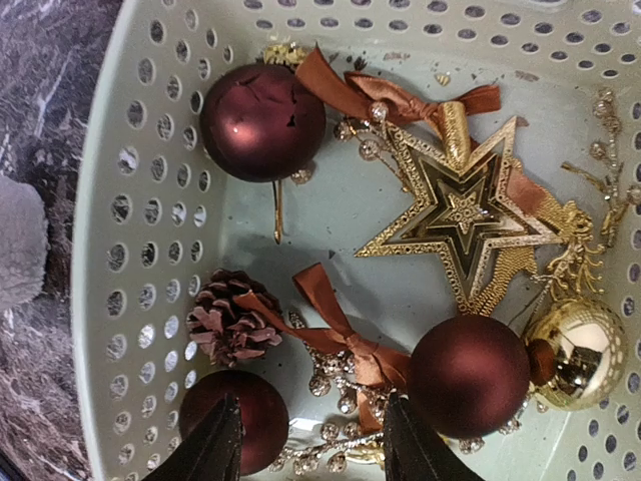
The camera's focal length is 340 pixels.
> Seen from the camera, is the motion right or left when the hand shifts sideways from where the shiny gold ball near column 584, row 333 is to where the gold star near column 464, row 219 is?
left
> To crop the shiny gold ball near column 584, row 333 out of this picture while leaving the large matte purple ball near column 261, row 119 in, which edge, right or left, should the crop come from?
right
> Someone faces the lens and wants the large matte purple ball near column 261, row 119. Starting from the gold star near column 464, row 219, which way should they reach, their right or left?
right
